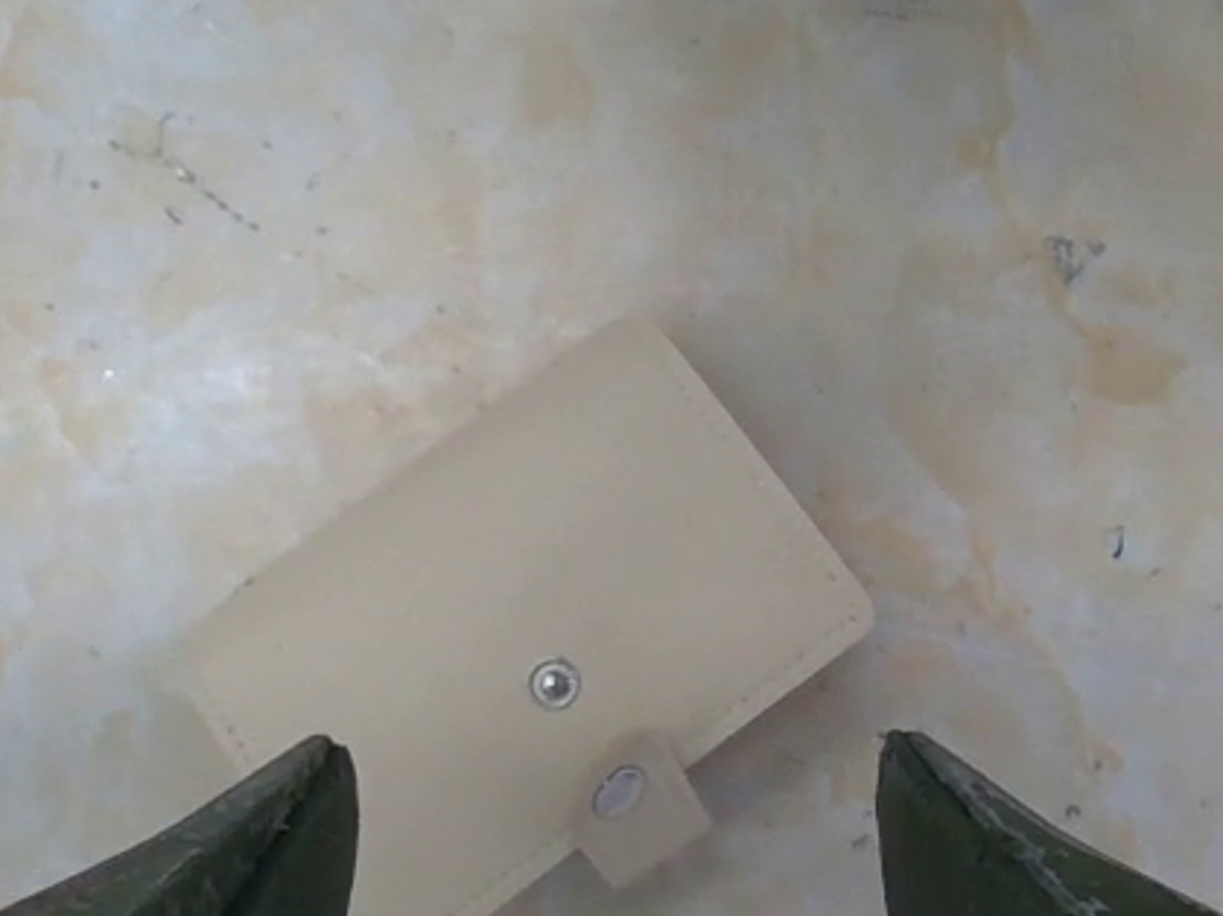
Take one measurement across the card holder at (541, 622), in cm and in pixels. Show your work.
True size ≈ 8.4 cm
Edges: (395, 479), (674, 850)
Size in the image = √((674 - 395)² + (850 - 479)²) = 464 px
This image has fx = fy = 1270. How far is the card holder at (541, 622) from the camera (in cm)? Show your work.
Distance from the camera = focal length · true size / size in the image = 1270 · 8.4 / 464 = 23.0 cm
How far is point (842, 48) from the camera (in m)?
0.246
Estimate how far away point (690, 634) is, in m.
0.220
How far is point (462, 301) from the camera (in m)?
0.245
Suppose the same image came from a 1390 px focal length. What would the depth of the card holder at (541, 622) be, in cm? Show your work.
Distance from the camera = focal length · true size / size in the image = 1390 · 8.4 / 464 = 25.2 cm
